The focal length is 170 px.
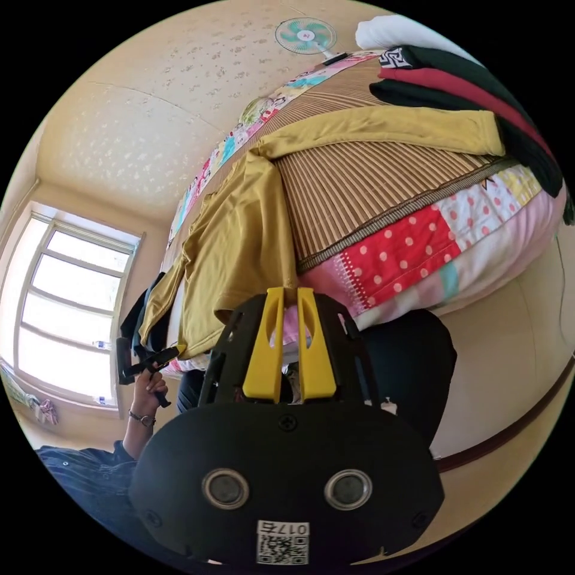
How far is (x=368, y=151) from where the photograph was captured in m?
0.185

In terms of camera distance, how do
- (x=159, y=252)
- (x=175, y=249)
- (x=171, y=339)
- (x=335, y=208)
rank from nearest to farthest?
(x=335, y=208)
(x=171, y=339)
(x=175, y=249)
(x=159, y=252)

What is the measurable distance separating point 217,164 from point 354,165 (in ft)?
3.809

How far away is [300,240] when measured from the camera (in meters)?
0.225

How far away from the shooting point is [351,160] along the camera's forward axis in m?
0.203

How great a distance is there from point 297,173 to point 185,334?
1.578 feet

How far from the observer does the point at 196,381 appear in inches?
20.31

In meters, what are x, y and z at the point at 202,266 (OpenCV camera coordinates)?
(-0.233, -0.077, 0.427)

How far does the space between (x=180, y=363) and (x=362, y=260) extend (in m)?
0.598

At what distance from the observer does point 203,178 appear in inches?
41.65

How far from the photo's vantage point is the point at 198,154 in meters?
1.195

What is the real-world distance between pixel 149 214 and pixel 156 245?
1.508ft

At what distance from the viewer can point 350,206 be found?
18.5 cm

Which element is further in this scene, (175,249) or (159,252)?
(159,252)

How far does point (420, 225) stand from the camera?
5.18 inches

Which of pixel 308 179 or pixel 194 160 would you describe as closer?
pixel 308 179

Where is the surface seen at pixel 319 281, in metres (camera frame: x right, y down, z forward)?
(0.039, -0.015, 0.199)

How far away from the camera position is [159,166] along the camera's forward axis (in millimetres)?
1145

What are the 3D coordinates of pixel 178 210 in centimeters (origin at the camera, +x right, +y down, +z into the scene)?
(-118.9, -91.1, 148.0)

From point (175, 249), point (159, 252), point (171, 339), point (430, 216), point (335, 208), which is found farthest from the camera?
point (159, 252)

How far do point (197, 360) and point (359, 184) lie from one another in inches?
20.30

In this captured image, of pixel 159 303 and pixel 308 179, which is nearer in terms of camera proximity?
pixel 308 179

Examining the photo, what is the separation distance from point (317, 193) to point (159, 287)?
0.810 meters
